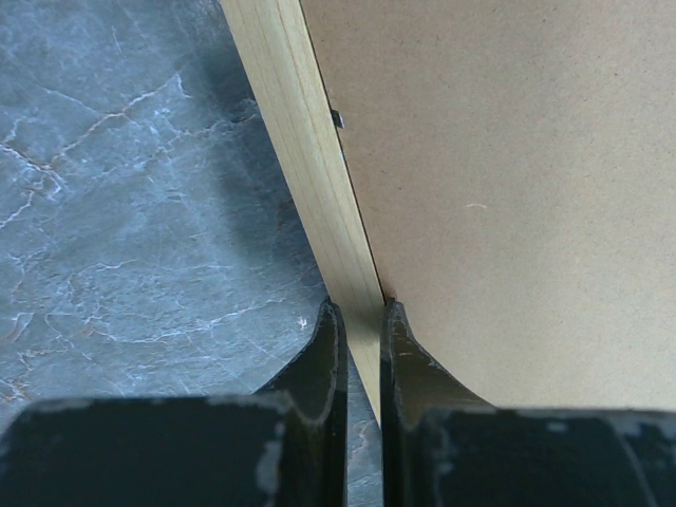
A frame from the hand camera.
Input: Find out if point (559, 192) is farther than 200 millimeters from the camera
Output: No
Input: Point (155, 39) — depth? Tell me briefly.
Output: 108 millimeters.
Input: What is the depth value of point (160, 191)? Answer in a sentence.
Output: It's about 129 millimeters away.
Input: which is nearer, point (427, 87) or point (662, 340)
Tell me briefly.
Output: Should be point (427, 87).
